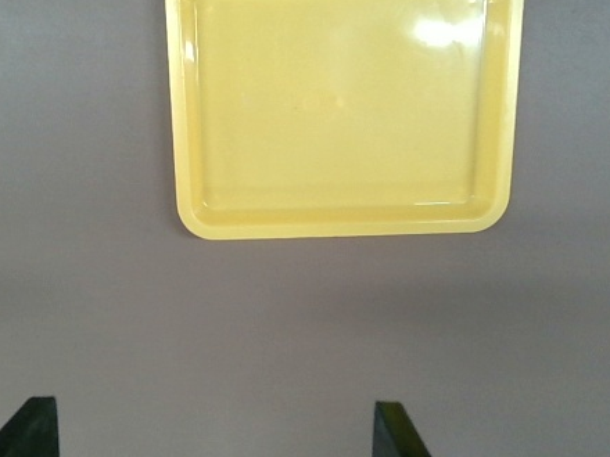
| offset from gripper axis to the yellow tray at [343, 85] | 4 in right, then 6 in up |
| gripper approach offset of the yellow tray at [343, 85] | 15 in |
